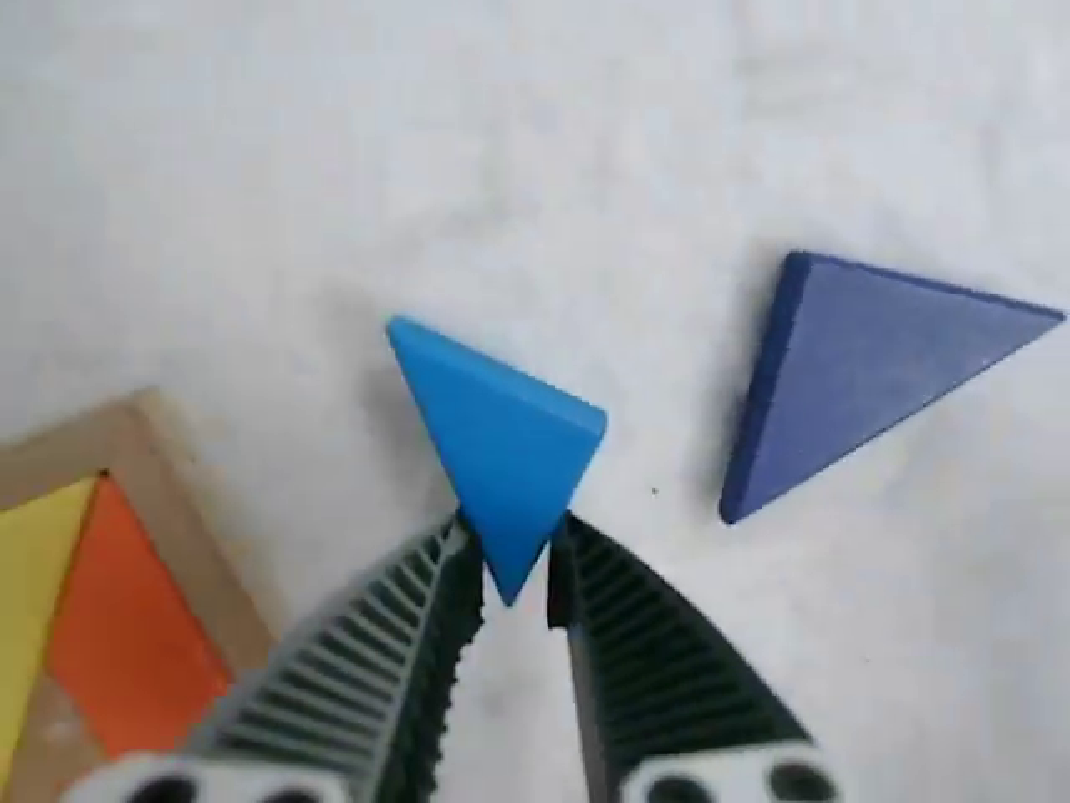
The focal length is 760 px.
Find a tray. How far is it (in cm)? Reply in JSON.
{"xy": [176, 492], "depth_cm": 12.4}
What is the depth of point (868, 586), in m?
0.136
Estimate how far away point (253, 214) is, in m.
0.113
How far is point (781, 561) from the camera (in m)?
0.134
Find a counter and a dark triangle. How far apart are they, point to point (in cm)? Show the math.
Counter: at (504, 151), depth ≈ 11.1 cm
Dark triangle: at (861, 377), depth ≈ 12.1 cm
Difference in the image plane ≈ 6.5 cm
Depth difference = 12.1 - 11.1 = 1.0 cm
Distance = √(difference in the image plane² + depth difference²) = √(6.5² + 1.0²) = 6.6 cm
